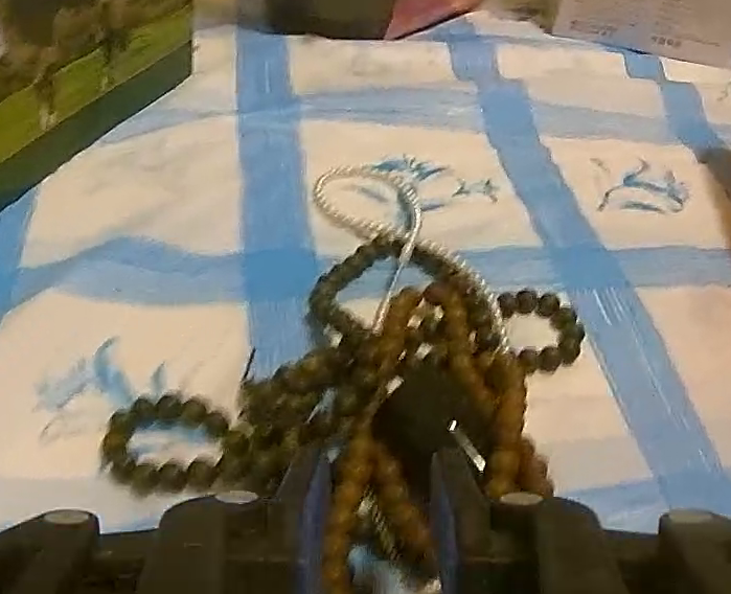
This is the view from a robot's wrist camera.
Input: Compared with the spot at [281, 22], is the spot at [13, 29] closer to the camera?
Output: Yes
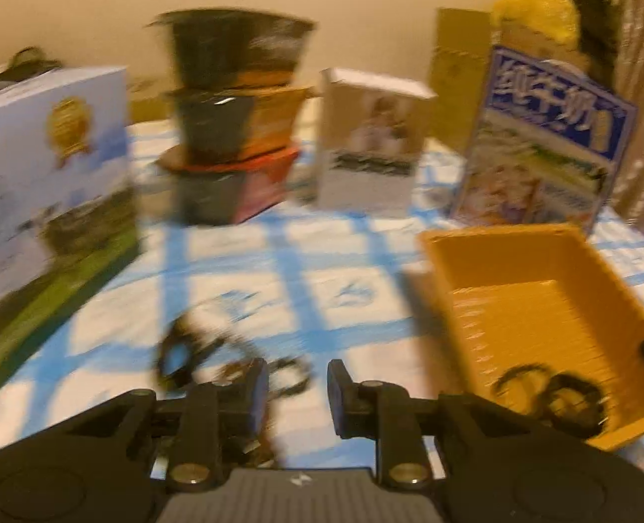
Input: Compared with the spot at [9, 79], is the spot at [11, 292] closer to the camera?
Output: Yes
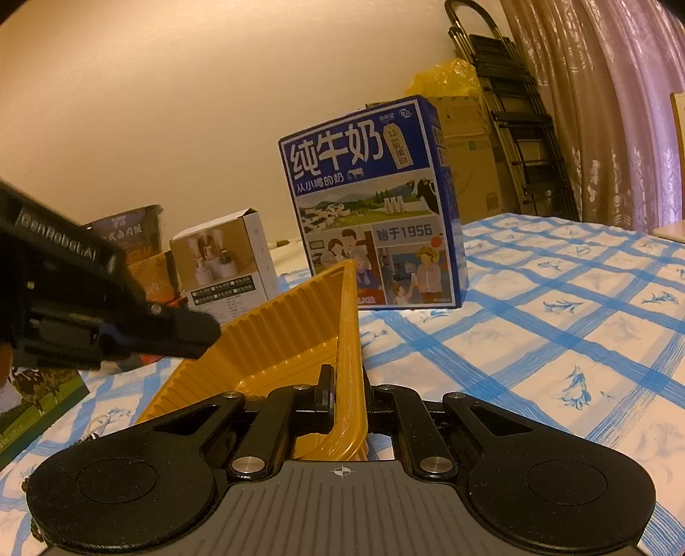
Input: Compared with the spot at [174, 84], is the spot at [560, 148] closer to the camera?
Output: No
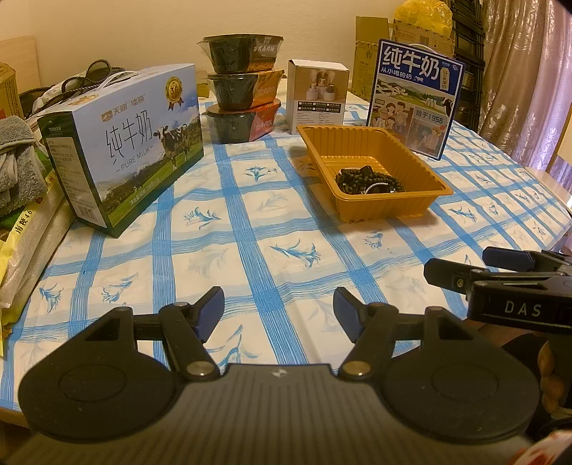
Input: Compared with the spot at [465, 213], is the spot at [126, 218] closer to the camera?
Output: Yes
